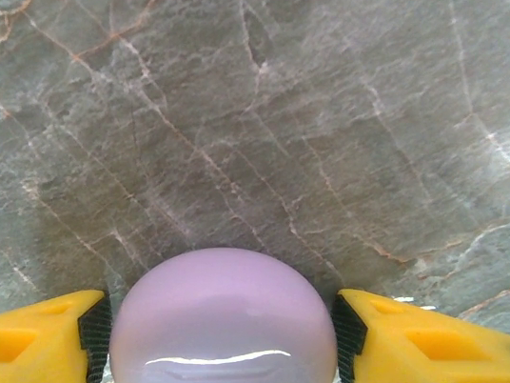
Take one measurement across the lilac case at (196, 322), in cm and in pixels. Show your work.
True size: about 4.5 cm
Edges: (114, 322), (331, 322)
Size in the image = 331 - 114 = 217 px
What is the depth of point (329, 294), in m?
0.09
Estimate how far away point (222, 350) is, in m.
0.07
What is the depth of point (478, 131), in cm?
7.4
